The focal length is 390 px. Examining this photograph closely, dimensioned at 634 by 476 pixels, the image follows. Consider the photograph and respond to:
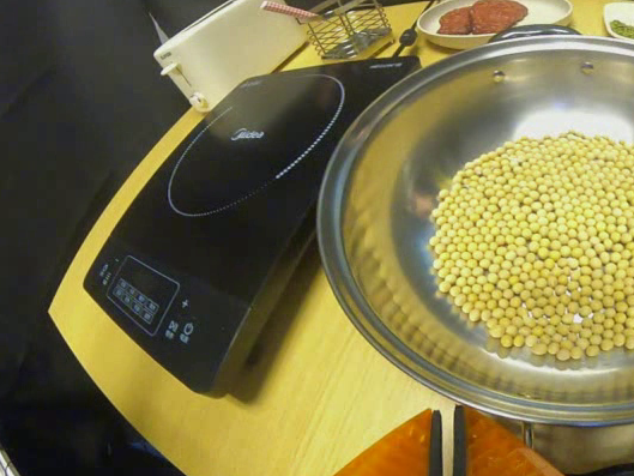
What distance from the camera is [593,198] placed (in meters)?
0.189

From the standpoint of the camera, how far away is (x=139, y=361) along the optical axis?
0.344 m

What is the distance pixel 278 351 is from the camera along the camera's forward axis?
0.268 meters

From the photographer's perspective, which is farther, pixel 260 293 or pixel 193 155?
pixel 193 155

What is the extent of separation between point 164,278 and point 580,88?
0.359 m

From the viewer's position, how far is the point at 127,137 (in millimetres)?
1073

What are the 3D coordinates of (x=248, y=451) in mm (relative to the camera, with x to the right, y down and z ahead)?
(-61, 164, 232)

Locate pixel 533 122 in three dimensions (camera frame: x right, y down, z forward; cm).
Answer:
(15.3, -10.1, 23.9)

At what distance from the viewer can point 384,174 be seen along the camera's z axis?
0.781 feet

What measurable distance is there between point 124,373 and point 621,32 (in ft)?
2.281

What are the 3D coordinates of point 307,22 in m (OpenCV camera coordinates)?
(-0.038, -0.322, 0.444)

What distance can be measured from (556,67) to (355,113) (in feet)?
0.547

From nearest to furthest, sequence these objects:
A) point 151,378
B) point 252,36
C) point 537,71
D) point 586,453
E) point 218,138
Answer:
1. point 586,453
2. point 537,71
3. point 151,378
4. point 218,138
5. point 252,36

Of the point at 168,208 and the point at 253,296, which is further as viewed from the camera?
the point at 168,208

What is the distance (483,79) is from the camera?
9.41 inches

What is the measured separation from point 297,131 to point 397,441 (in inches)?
11.49

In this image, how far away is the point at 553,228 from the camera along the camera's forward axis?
193 millimetres

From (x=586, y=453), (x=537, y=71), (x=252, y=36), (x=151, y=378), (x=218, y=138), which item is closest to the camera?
(x=586, y=453)

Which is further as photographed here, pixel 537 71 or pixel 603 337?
pixel 537 71

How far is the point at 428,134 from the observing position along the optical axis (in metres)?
0.250

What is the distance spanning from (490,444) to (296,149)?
278 mm

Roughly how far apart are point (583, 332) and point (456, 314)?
7.0 centimetres

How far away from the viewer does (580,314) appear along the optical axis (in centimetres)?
16.0
